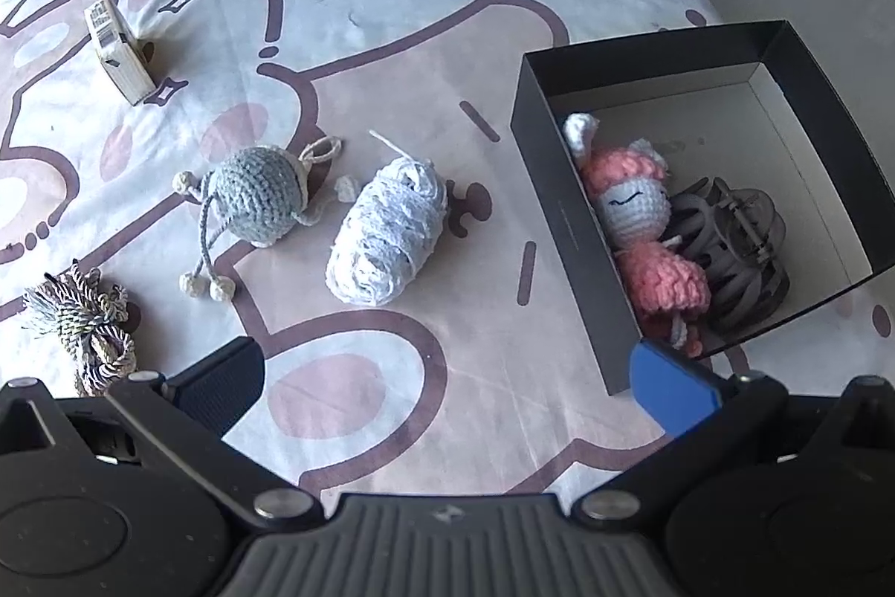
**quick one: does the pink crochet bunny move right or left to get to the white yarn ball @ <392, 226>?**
left

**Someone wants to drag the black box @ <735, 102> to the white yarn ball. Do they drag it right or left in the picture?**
left

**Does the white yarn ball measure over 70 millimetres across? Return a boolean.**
False

